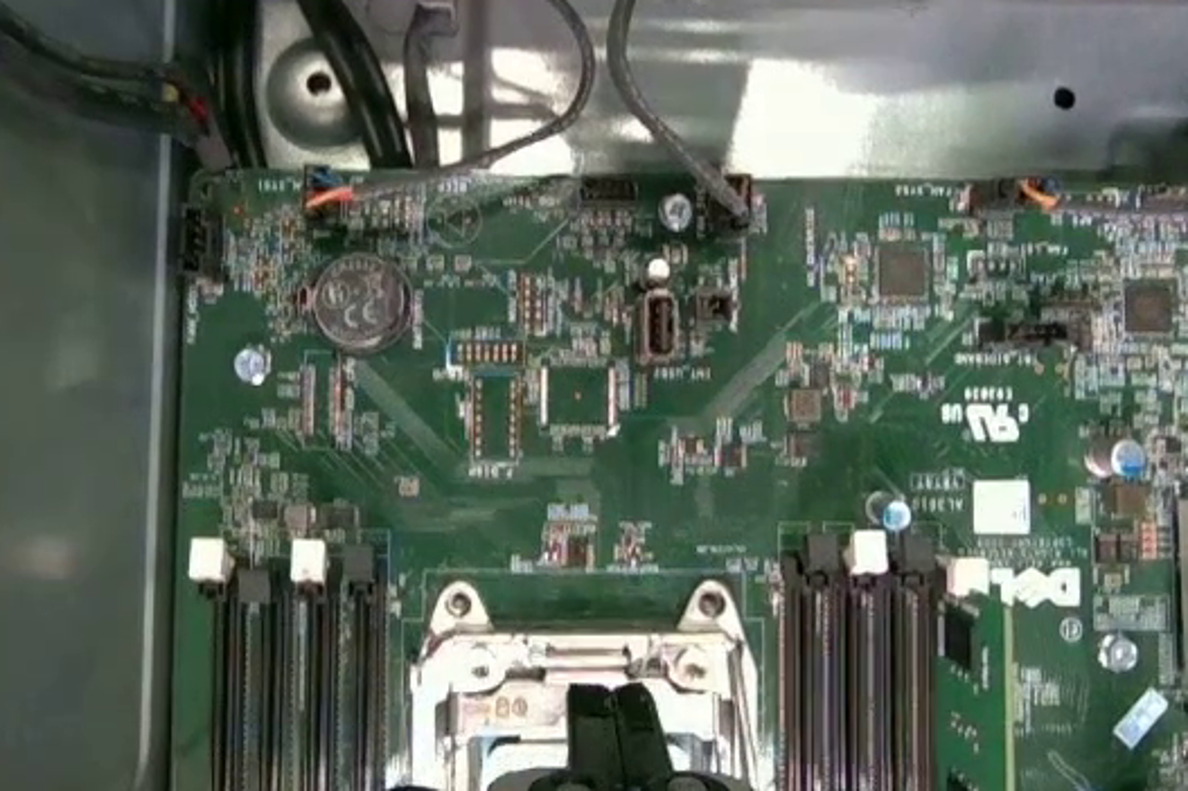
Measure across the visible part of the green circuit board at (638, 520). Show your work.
Real span ≈ 22.5 cm
Opposite edges: (176, 520), (1173, 520)
Span in the image = 1173 - 176 = 997 px
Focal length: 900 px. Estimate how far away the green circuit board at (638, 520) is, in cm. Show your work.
Depth = focal length * real span / span in the image = 900 * 22.5 / 997 = 20.3 cm
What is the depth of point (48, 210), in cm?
14.8
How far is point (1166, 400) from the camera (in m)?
0.204
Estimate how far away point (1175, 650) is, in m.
0.201
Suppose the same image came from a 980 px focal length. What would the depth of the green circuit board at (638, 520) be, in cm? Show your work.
Depth = focal length * real span / span in the image = 980 * 22.5 / 997 = 22.1 cm
